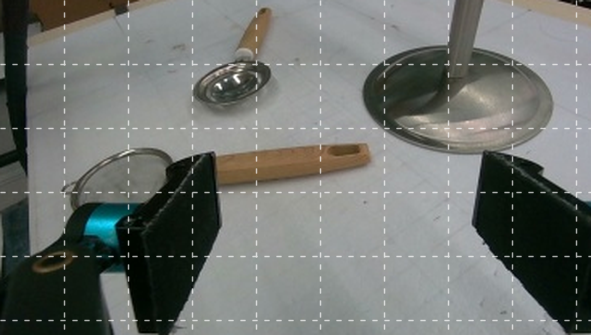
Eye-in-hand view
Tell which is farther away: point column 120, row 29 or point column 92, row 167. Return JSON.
{"value": "point column 120, row 29"}
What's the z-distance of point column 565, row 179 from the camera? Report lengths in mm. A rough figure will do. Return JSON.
{"value_mm": 207}
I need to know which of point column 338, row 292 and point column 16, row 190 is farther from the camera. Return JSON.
{"value": "point column 16, row 190"}
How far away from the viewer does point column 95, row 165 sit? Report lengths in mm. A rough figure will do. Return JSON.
{"value_mm": 269}
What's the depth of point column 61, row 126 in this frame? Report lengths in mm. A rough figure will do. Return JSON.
{"value_mm": 343}
